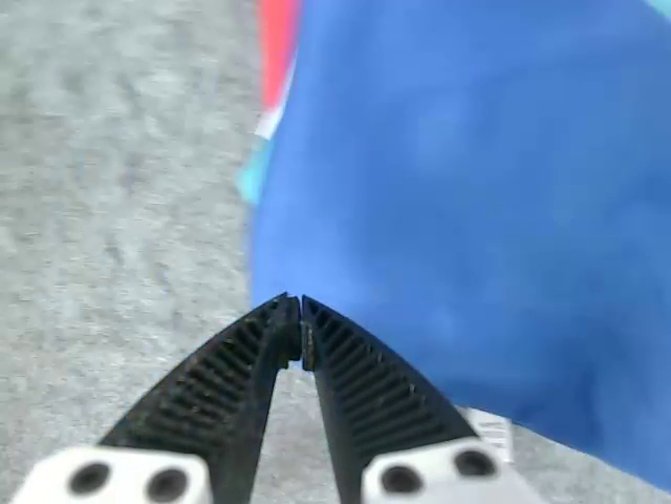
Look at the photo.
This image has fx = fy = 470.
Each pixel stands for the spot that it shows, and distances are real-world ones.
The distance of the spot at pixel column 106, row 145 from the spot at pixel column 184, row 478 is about 18.6 cm.
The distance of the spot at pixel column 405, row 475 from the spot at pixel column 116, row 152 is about 19.8 cm.
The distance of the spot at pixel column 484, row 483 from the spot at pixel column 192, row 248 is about 19.0 cm.
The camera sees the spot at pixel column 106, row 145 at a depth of 22.0 cm.
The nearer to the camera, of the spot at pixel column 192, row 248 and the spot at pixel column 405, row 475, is the spot at pixel column 405, row 475.
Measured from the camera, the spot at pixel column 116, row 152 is 22.1 cm away.
